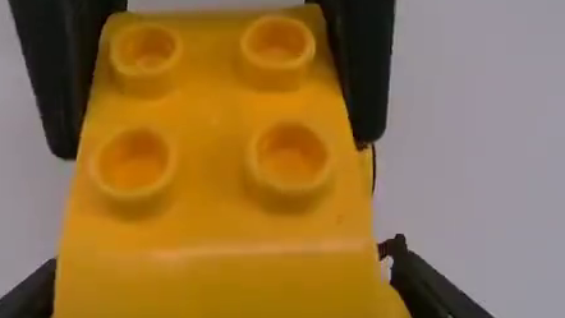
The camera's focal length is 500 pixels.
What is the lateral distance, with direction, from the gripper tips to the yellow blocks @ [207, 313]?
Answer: Left 3 mm.
